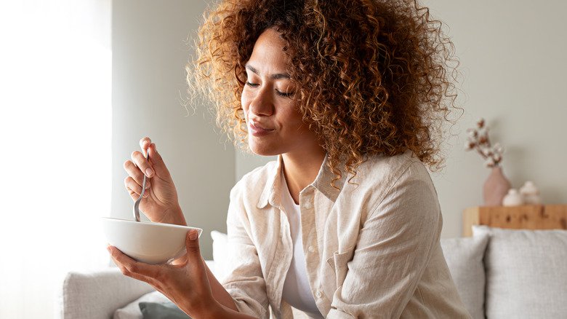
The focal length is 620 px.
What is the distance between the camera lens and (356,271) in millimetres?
1353

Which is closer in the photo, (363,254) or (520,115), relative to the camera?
(363,254)

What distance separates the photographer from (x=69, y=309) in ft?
6.54

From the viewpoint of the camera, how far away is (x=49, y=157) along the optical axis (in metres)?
2.53

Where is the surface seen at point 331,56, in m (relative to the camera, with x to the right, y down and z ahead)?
(0.11, -0.23, 1.37)

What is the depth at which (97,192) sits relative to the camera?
2748 mm

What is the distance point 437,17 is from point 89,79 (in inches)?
79.4

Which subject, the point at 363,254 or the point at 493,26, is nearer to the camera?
the point at 363,254

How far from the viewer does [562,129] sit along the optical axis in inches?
130

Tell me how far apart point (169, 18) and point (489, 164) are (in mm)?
1911

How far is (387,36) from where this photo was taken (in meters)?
1.40

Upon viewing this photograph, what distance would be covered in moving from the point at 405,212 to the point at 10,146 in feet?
5.55

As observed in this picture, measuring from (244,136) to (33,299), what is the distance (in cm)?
126

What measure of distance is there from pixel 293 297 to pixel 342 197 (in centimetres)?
31

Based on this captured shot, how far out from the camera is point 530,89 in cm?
337

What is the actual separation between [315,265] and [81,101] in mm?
1619

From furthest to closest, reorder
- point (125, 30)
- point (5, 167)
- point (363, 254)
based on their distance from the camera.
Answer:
point (125, 30)
point (5, 167)
point (363, 254)

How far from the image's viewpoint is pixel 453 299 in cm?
145

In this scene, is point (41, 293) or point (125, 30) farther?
point (125, 30)

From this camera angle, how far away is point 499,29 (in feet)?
11.3

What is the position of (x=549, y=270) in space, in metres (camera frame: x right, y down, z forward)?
(1.08, 0.45, 2.50)

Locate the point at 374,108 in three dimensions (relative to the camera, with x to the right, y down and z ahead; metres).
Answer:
(0.20, -0.11, 1.37)

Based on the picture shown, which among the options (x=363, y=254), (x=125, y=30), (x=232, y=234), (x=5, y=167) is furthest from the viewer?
(x=125, y=30)
